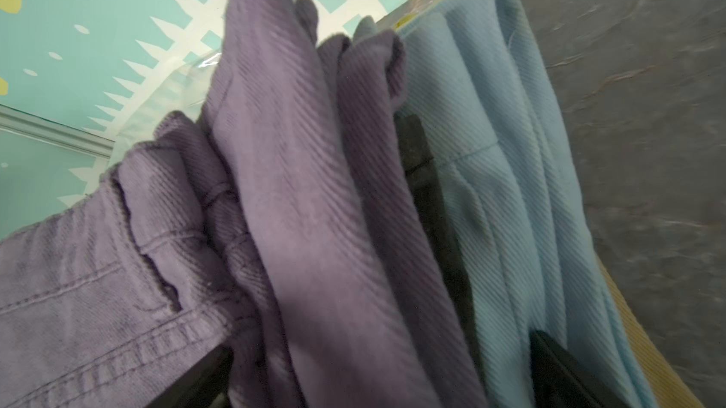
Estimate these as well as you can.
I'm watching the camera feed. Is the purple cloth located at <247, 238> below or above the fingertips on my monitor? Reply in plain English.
The purple cloth located at <247, 238> appears above the fingertips in the photo.
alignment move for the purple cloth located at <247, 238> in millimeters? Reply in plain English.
Go 49 mm left and 31 mm up.
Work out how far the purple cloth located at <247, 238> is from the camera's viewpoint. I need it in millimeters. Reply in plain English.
Roughly 100 mm from the viewpoint.
